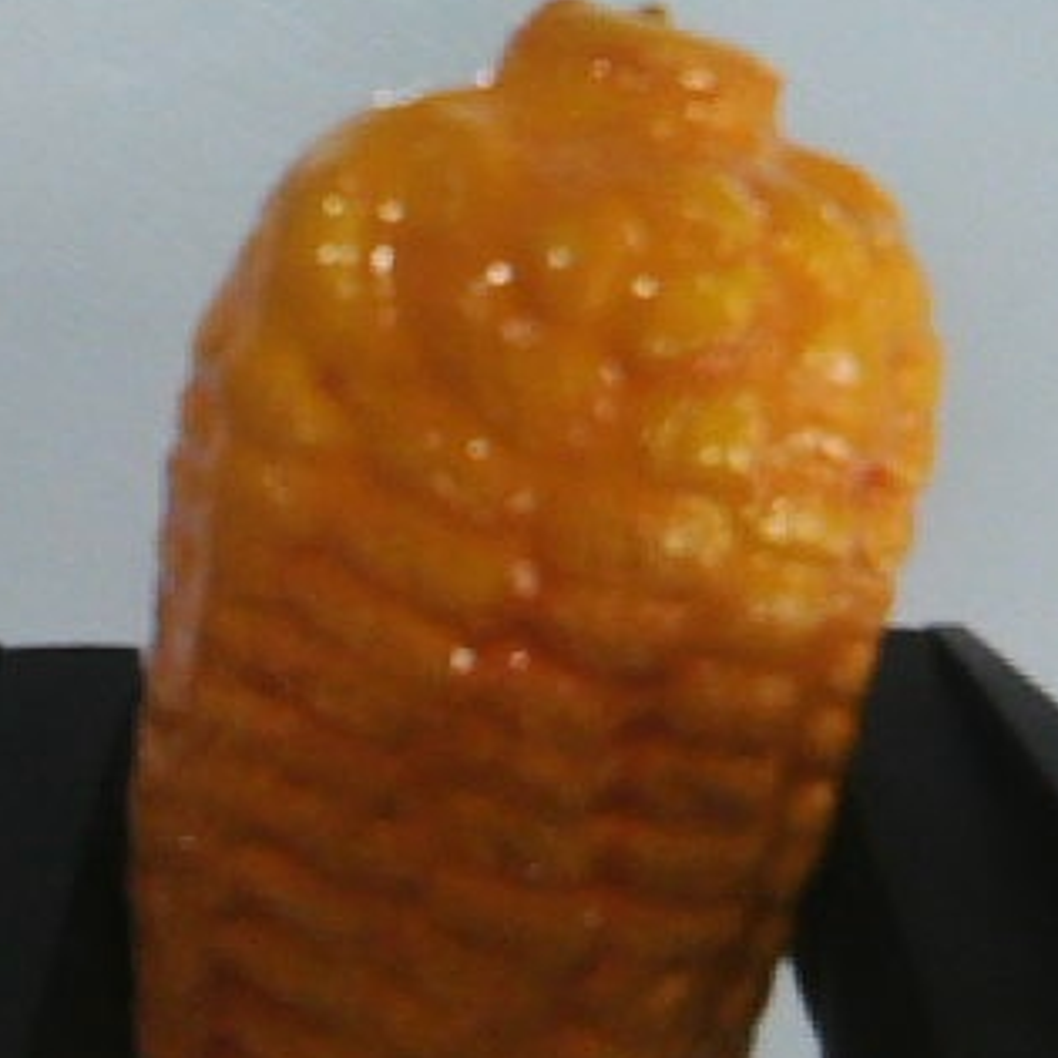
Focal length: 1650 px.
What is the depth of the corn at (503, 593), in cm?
9.5
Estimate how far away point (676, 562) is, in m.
0.086
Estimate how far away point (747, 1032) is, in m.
0.100
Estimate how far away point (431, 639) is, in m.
0.086
